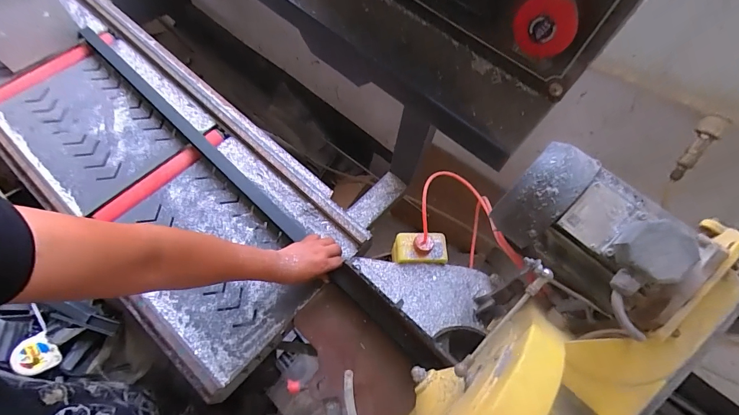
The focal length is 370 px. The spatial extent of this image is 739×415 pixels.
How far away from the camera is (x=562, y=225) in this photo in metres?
0.440

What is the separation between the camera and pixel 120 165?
79.3 cm

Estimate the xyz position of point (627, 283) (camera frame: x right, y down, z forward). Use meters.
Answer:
(0.274, 0.081, 0.388)

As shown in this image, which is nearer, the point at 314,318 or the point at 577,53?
the point at 577,53

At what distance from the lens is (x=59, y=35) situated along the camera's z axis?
87.1 cm

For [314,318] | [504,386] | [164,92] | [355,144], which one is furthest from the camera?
[355,144]

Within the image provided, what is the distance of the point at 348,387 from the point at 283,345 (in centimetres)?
46.7

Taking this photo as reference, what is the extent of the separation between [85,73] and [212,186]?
49.5cm

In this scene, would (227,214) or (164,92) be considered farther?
(164,92)

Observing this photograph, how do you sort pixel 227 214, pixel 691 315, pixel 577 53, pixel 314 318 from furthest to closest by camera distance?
pixel 227 214
pixel 314 318
pixel 691 315
pixel 577 53

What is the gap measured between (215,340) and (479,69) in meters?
0.617

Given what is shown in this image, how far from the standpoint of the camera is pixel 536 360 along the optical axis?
0.382 m

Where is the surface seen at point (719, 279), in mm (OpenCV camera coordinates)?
(384, 79, 400)

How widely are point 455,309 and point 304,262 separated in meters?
0.287

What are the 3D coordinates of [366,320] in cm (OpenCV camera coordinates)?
(-0.5, 20.8, 66.8)

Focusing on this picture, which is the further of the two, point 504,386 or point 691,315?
point 691,315

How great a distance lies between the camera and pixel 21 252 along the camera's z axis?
274mm

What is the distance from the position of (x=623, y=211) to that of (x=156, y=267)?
1.767 feet

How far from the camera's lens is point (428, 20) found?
326mm

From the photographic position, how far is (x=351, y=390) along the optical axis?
2.060ft

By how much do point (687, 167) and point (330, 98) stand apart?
1133mm

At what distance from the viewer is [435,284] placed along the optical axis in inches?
27.79

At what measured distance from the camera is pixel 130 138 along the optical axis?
825 millimetres
